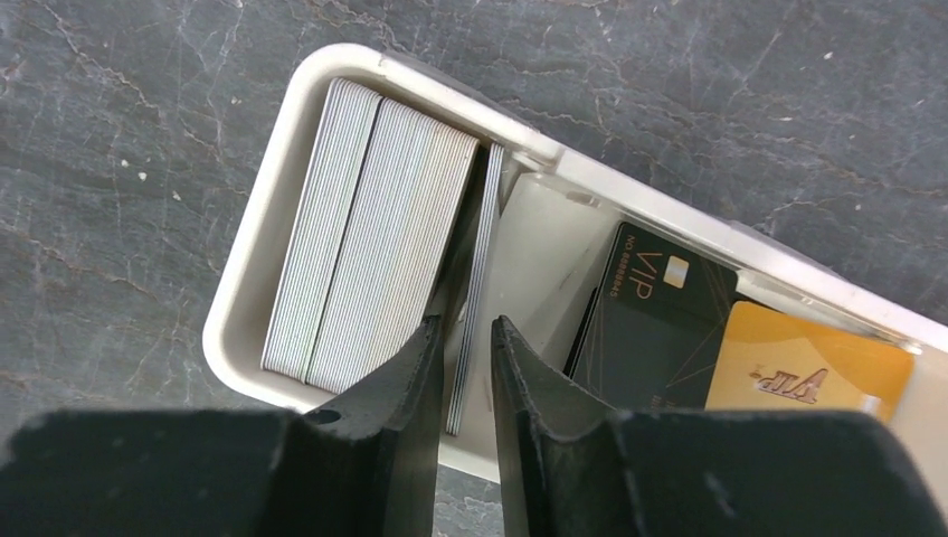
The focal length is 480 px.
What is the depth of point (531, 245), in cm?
19.0
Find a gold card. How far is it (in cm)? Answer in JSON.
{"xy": [805, 370], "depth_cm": 19.6}
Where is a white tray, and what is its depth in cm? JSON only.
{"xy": [240, 291], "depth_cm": 13.0}
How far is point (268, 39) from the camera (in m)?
0.171
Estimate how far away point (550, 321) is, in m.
0.198
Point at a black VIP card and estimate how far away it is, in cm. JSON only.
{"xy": [654, 314], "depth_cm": 18.3}
